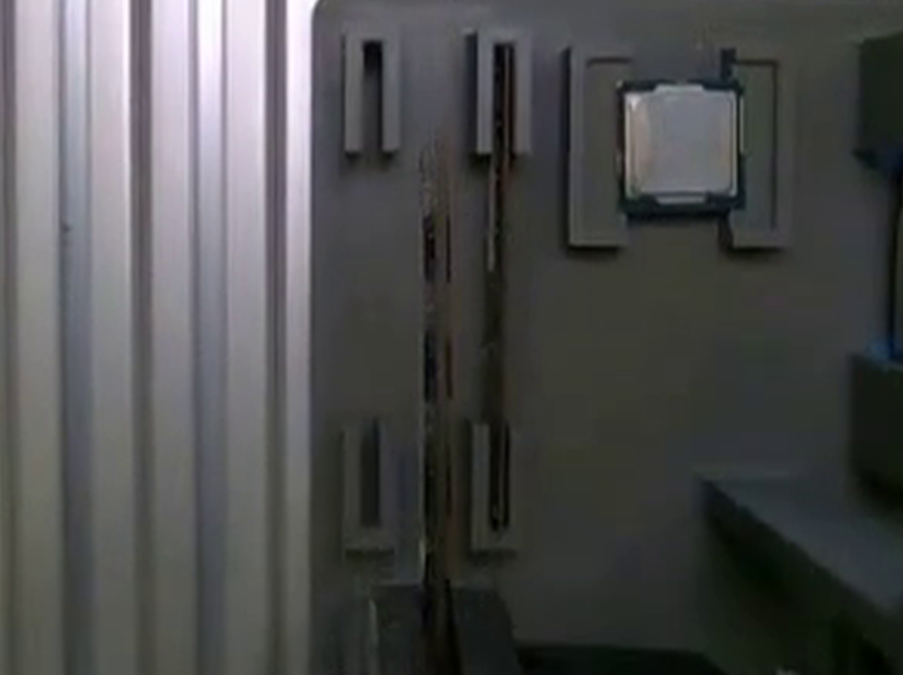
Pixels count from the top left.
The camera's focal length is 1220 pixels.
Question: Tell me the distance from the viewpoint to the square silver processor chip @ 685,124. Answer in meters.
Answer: 0.341 m

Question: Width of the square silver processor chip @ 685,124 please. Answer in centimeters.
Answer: 3.4 cm

